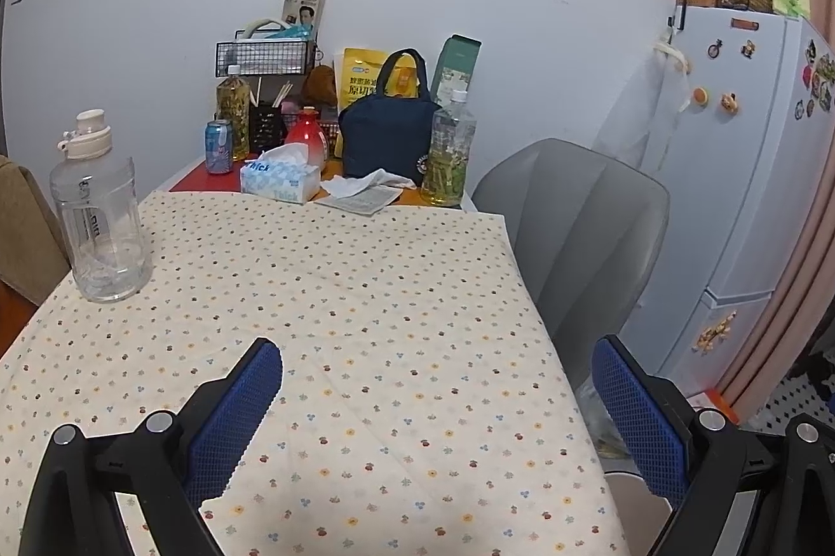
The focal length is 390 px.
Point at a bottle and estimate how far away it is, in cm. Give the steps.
Position in the image: (454, 127)
Edges: (431, 144), (469, 151)
Span in pixels = sqrt((469 - 431)^2 + (151 - 144)^2) = 39 px
Physical span ≈ 7.6 cm
Distance = focal length * physical span / span in pixels = 390 * 7.6 / 39 = 76.0 cm
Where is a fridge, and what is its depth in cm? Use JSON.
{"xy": [739, 164], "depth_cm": 83.8}
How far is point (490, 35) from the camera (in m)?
1.043
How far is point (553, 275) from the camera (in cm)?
85.5
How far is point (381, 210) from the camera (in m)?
0.708
